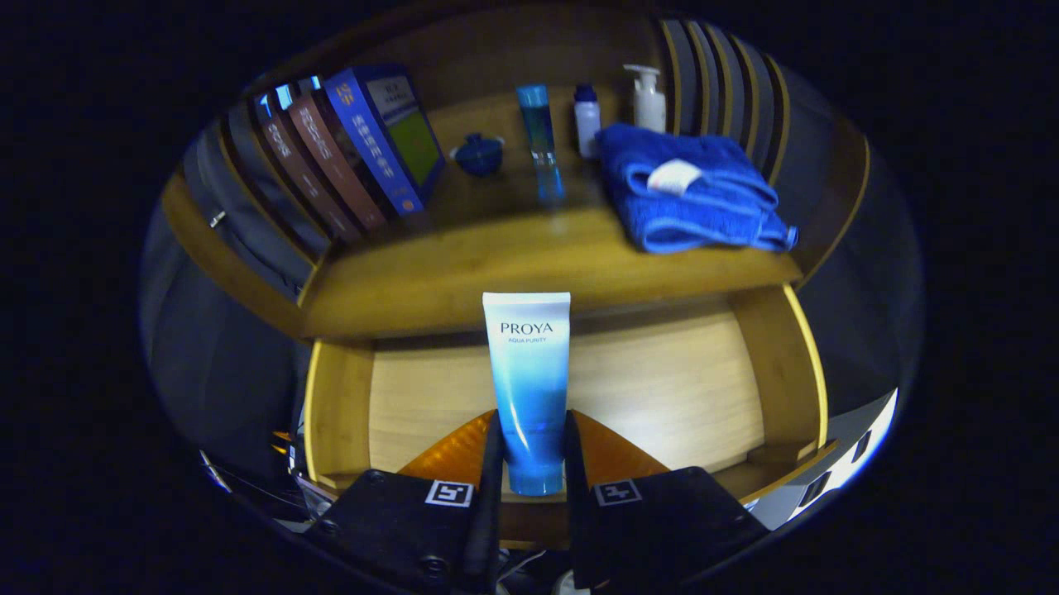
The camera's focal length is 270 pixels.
Is the tube more than 10 mm in width? -> Yes
From the tube at (529,376), how far is the countertop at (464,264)? Roughly is fine. -> 158 mm
Between the folded blue towel and the tall slim blue bottle, which is nearer the lens? -> The folded blue towel
